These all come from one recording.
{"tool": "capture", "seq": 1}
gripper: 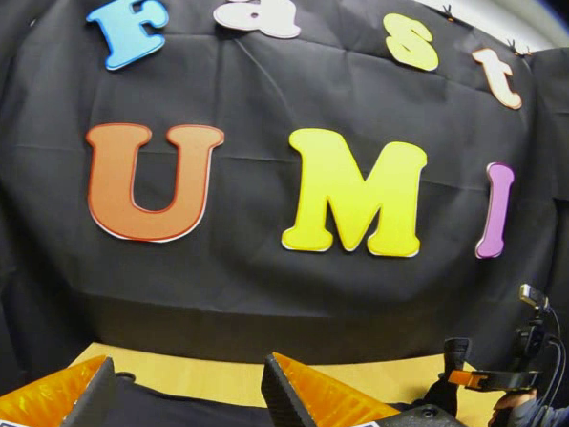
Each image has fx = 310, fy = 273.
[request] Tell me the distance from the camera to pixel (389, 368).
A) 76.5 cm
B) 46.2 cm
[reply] A
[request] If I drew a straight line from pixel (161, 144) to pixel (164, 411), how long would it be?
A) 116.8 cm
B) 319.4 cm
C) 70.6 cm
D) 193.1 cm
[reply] C
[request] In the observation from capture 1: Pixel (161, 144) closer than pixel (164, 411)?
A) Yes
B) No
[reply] B
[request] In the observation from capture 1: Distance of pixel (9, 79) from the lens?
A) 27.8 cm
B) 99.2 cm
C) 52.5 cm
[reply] C
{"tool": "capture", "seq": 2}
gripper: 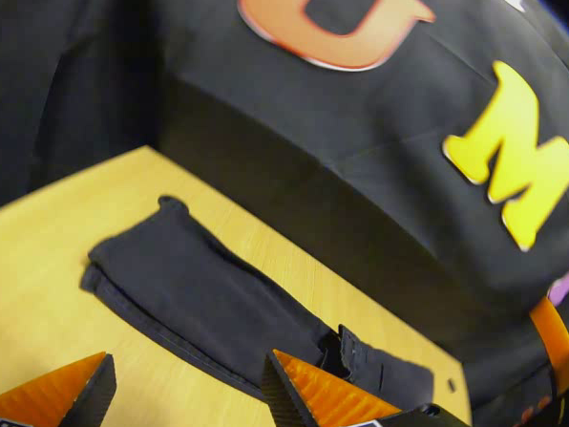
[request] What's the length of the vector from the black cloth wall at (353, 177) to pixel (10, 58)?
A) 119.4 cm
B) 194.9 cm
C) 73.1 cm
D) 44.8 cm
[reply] C
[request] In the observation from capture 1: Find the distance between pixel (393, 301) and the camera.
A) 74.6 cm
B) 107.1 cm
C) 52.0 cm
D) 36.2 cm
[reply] A
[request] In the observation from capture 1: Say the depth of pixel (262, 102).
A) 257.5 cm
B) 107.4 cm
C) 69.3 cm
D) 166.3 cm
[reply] C
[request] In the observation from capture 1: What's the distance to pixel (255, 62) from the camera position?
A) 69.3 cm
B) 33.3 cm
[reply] A
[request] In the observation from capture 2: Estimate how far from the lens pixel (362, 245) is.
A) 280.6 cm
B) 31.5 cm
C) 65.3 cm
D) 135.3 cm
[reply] C
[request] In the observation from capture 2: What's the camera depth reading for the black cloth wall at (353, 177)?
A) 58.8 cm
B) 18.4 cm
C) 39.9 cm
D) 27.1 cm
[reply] A
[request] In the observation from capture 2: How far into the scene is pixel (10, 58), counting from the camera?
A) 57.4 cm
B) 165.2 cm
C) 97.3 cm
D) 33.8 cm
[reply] D
